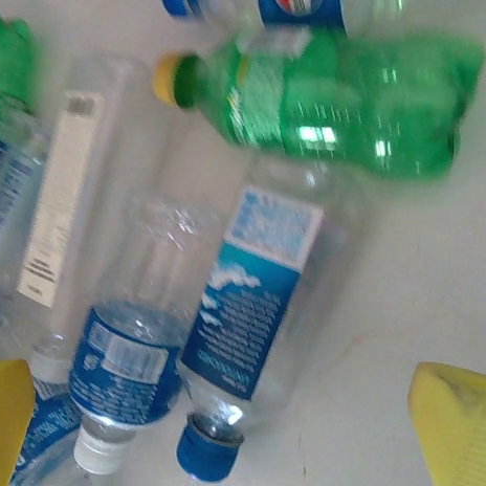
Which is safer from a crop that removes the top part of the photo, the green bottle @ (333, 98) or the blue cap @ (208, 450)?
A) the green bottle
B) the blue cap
B
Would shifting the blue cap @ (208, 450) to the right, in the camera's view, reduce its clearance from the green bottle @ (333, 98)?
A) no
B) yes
B
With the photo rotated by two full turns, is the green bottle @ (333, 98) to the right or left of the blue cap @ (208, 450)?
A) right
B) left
A
